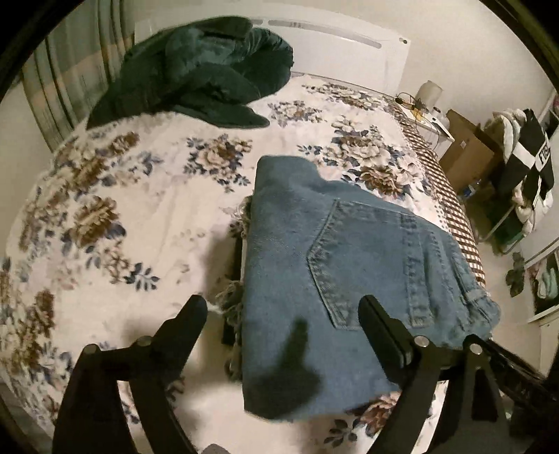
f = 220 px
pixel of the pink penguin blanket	Not found
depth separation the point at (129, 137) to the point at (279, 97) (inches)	8
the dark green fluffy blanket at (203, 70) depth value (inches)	20
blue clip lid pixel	Not in the image
